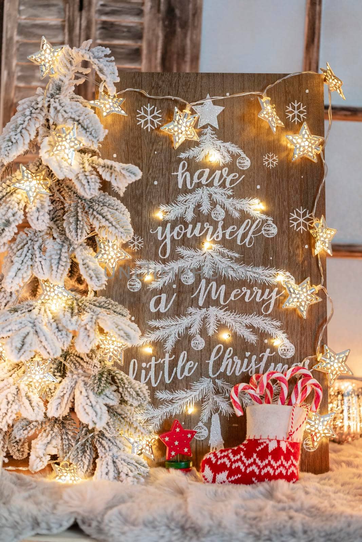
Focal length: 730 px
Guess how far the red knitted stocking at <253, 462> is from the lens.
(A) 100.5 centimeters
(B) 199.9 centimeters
(A)
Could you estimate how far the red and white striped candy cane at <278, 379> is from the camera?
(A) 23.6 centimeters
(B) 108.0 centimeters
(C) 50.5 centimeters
(B)
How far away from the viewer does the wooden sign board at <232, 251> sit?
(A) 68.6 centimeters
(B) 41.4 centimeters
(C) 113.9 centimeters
(C)
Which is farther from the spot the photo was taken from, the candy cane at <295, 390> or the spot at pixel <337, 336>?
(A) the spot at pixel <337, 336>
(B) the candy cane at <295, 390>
(A)
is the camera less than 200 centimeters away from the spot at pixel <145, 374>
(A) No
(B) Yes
(B)
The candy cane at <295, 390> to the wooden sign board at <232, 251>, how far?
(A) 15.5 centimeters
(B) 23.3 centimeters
(B)
